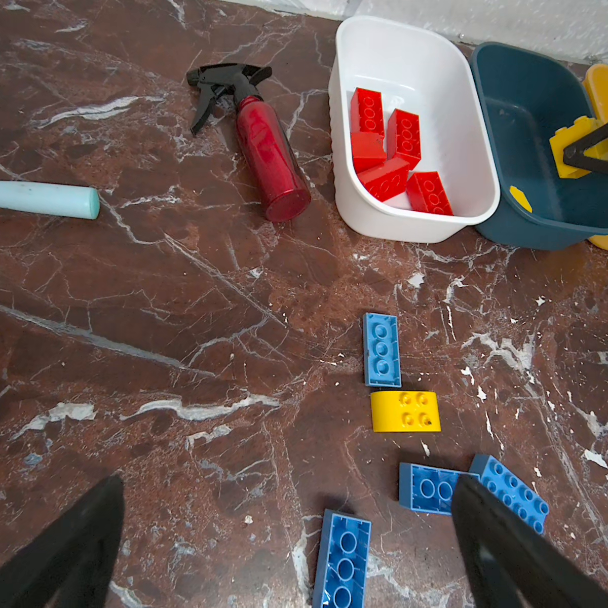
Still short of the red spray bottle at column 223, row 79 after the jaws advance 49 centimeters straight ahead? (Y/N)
N
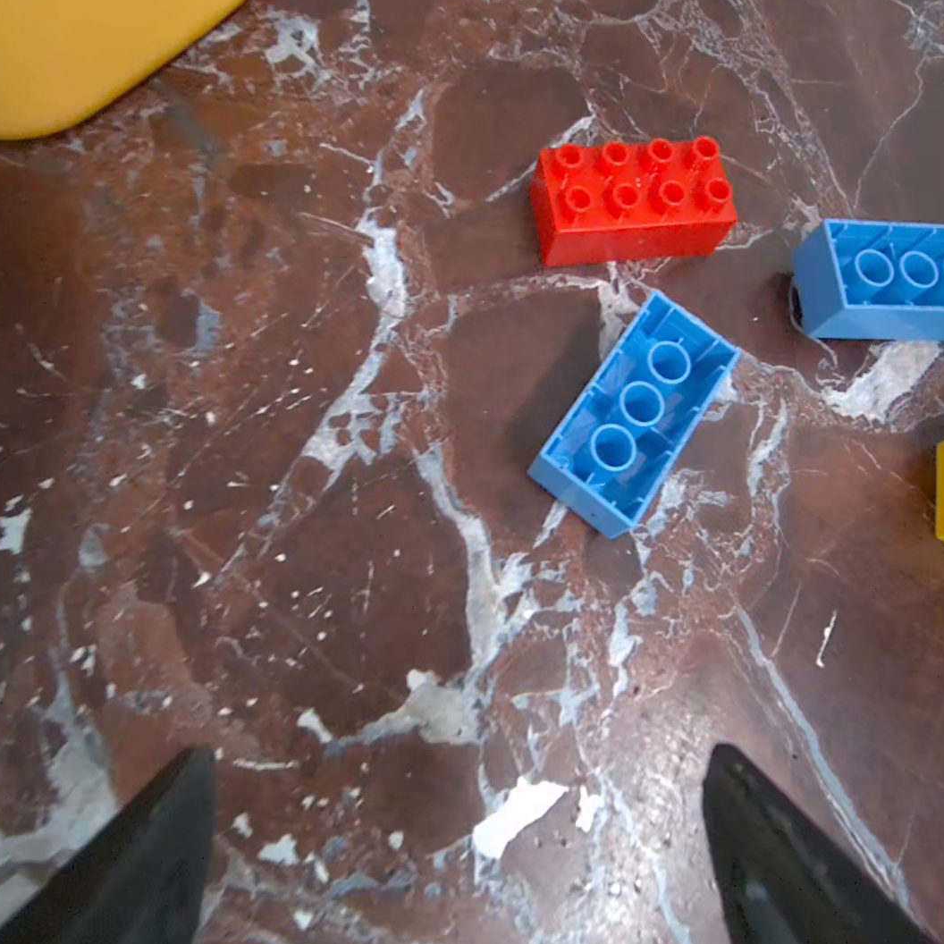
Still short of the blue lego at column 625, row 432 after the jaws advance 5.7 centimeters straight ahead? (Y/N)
Y
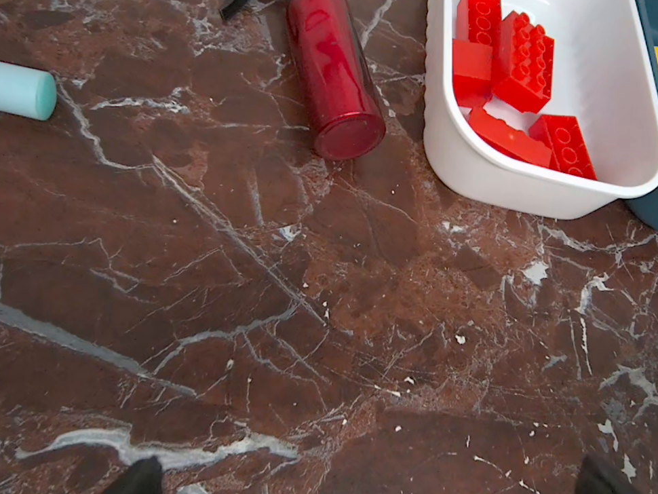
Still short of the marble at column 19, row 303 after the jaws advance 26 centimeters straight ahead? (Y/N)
N
